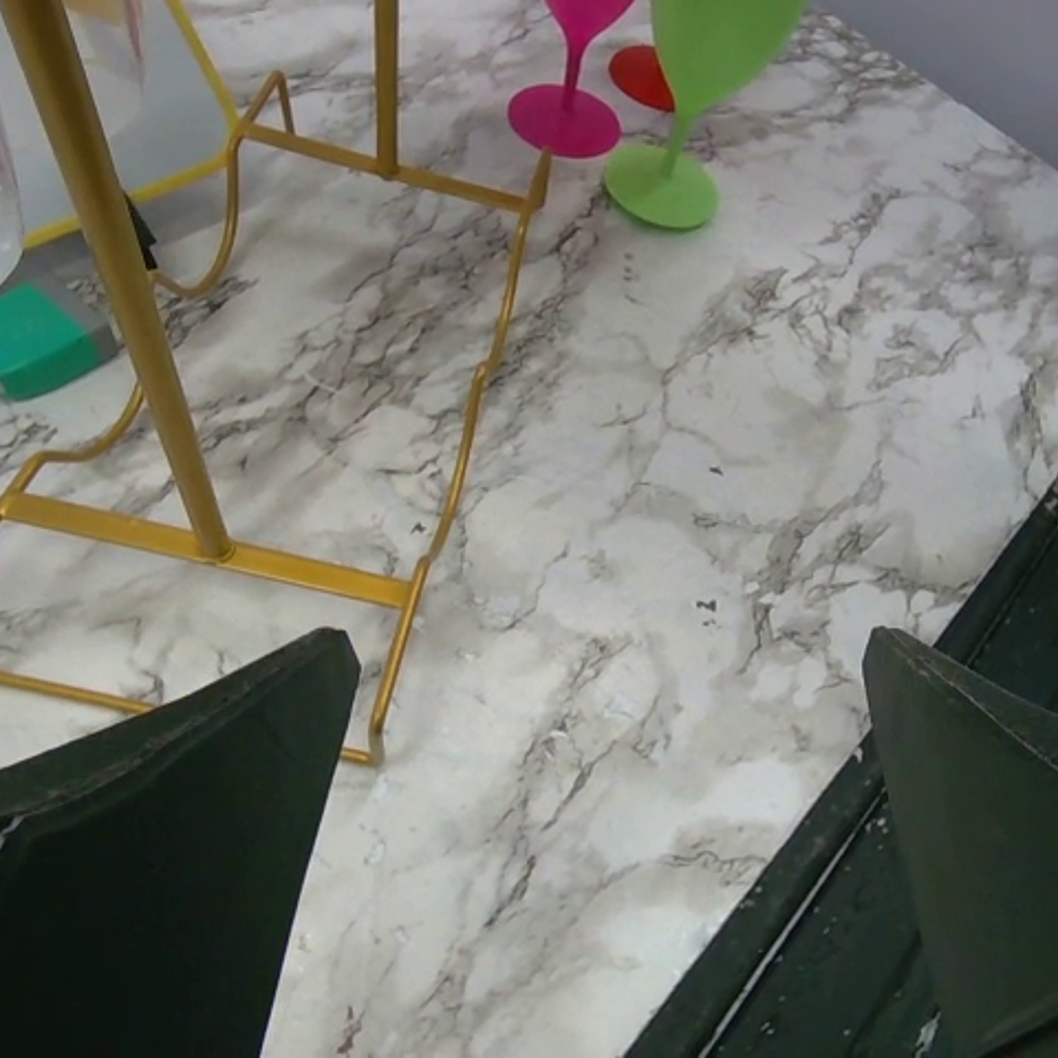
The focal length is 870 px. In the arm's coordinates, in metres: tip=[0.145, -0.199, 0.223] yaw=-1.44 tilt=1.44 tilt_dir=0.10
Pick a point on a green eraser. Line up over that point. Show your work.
Green eraser: pixel (31, 340)
Where the gripper would land: (510, 888)
Error right in the picture ~ -0.229 m
Error up in the picture ~ 0.212 m
Picture right, in the arm's axes = (cos(yaw), sin(yaw)) = (cos(-1.44), sin(-1.44)) = (0.130, -0.991)
Picture up, in the arm's axes = (-sin(yaw), cos(yaw)) = (0.991, 0.130)
Move = error right * picture right + error up * picture up = -0.229 * (0.130, -0.991) + 0.212 * (0.991, 0.130) = (0.180, 0.254) m
Target = tip + move = (0.145, -0.199) + (0.180, 0.254) = (0.325, 0.055) m
Length of the move = sqrt(0.180**2 + 0.254**2) = 0.311 m
Lined up to begin with (within 0.02 m)? 0.311 >= 0.02, so no
